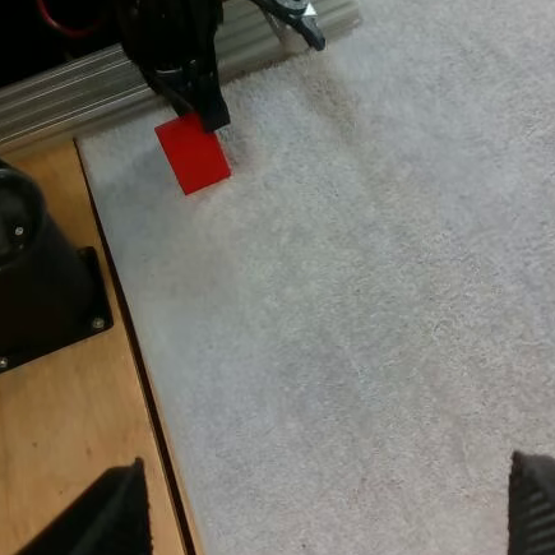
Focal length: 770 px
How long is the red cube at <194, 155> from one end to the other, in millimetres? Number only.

56

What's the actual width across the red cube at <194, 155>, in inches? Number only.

1.5

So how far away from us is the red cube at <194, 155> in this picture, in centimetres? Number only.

56.5

